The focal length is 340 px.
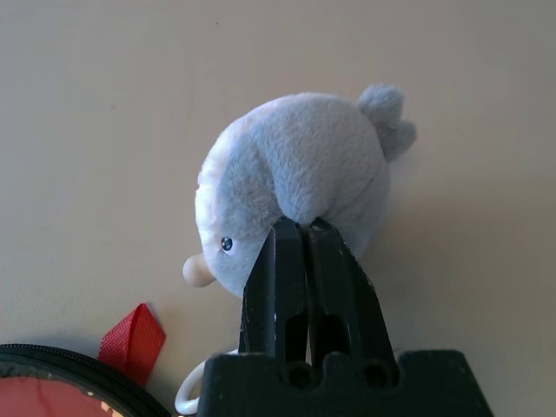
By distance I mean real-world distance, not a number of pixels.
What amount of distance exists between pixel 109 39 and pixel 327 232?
0.779 feet

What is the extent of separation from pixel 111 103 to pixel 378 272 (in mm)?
192

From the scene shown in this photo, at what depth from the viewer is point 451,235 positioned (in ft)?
0.54

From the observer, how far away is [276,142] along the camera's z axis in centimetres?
11.1

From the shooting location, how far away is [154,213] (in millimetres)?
183

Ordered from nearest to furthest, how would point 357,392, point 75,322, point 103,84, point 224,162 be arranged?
point 357,392 < point 224,162 < point 75,322 < point 103,84

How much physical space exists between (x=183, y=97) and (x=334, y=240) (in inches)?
6.29

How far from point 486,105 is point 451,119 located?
0.02 meters

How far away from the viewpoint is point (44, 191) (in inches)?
7.69

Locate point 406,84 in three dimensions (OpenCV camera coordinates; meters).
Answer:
(0.081, -0.075, 0.207)

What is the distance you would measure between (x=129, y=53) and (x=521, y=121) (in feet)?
0.83

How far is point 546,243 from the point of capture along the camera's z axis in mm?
158

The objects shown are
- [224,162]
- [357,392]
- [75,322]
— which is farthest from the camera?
[75,322]

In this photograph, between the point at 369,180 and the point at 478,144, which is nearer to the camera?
the point at 369,180

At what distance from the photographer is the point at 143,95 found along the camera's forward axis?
221 mm

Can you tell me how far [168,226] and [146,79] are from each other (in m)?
0.11

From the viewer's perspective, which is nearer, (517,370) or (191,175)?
(517,370)

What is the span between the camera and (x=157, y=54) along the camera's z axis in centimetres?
23.7

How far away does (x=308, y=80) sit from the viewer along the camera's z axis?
0.704 ft

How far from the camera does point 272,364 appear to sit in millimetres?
60

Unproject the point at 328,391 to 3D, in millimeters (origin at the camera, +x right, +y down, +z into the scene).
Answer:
(9, 30, 56)

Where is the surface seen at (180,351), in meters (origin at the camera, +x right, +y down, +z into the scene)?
(-0.041, 0.064, 0.152)

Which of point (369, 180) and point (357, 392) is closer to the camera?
point (357, 392)
